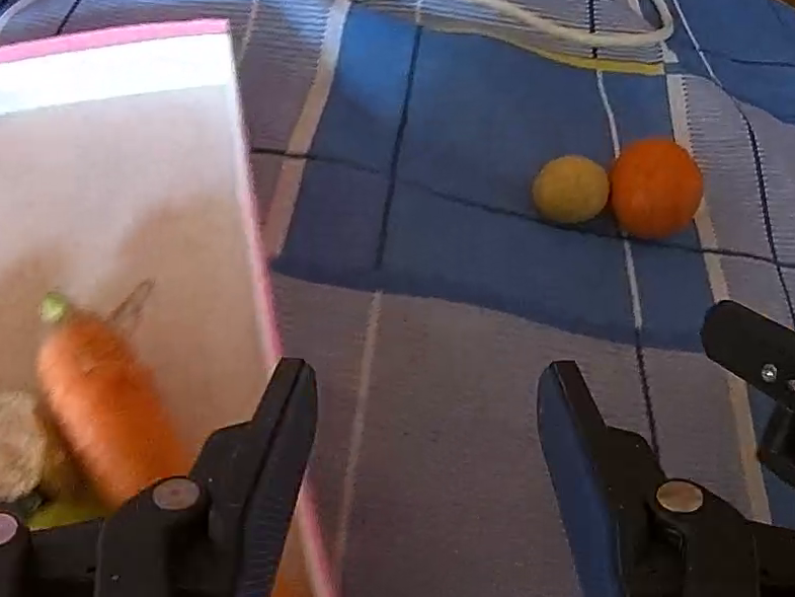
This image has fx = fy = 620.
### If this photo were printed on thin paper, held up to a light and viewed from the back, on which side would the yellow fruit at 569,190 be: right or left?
Left

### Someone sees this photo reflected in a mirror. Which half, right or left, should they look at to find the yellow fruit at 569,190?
Left

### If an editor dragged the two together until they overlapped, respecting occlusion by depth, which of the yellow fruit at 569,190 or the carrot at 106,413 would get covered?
The yellow fruit

